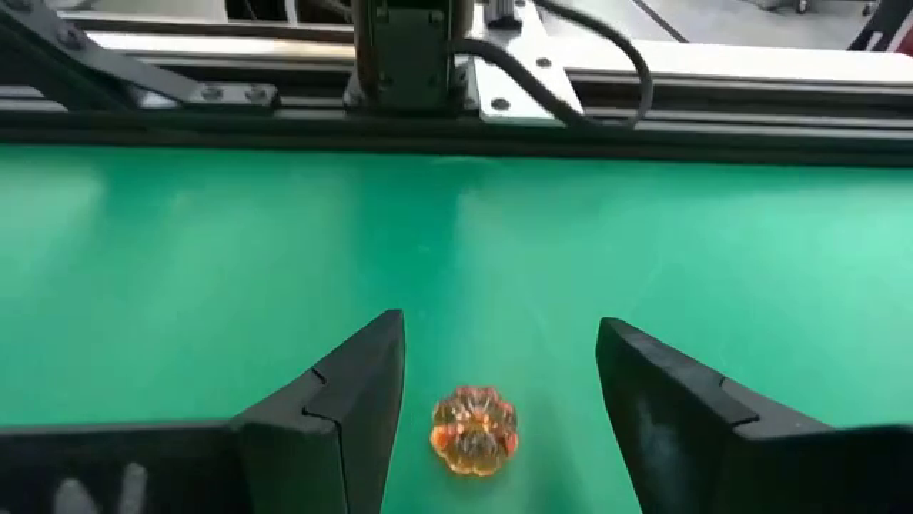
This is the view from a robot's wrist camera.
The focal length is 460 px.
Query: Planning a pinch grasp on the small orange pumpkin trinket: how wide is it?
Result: It's about 2.3cm across.
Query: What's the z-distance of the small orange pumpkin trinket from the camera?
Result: The depth is 11.8cm.
